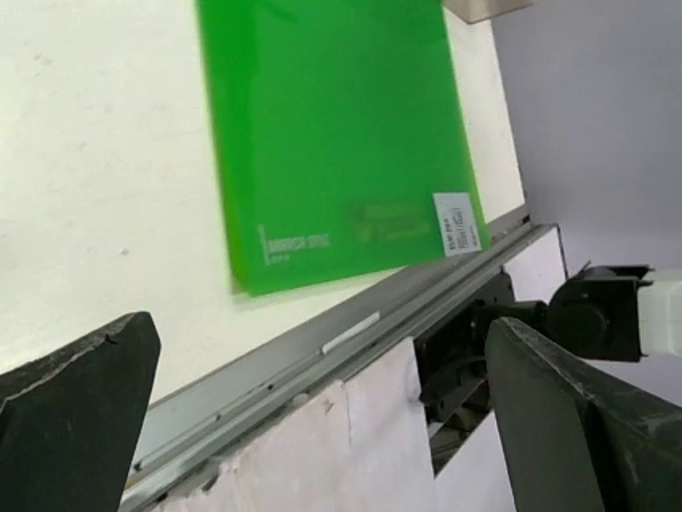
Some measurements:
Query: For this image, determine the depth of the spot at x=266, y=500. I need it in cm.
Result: 33.2 cm.
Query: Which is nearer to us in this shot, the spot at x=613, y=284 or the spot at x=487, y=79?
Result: The spot at x=613, y=284.
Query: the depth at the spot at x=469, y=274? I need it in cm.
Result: 58.5 cm.
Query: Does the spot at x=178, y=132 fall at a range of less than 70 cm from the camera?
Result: Yes.
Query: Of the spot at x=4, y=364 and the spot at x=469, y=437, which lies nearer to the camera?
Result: The spot at x=4, y=364.
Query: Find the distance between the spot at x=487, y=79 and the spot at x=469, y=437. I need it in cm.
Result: 36.3 cm.
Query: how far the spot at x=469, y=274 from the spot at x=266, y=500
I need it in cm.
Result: 32.0 cm.
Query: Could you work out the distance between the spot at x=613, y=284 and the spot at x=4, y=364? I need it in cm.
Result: 39.4 cm.
